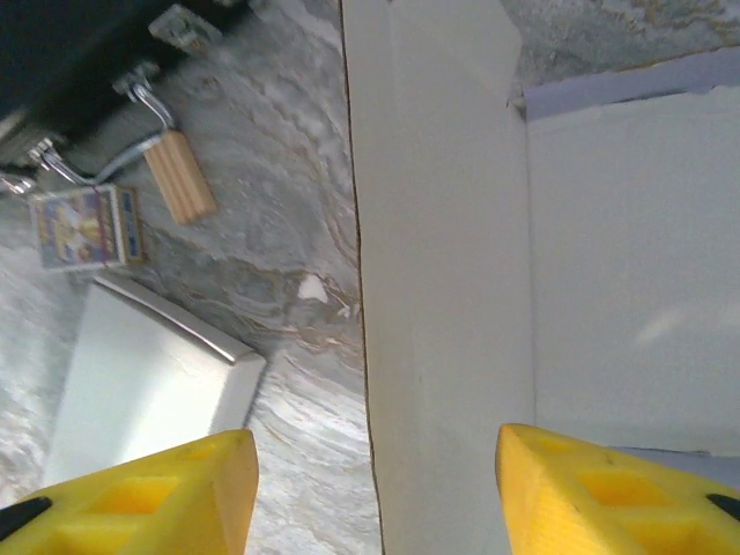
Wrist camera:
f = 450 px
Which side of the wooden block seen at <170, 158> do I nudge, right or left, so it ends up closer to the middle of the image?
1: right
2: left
2
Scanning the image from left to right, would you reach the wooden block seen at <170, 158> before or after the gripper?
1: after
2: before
2
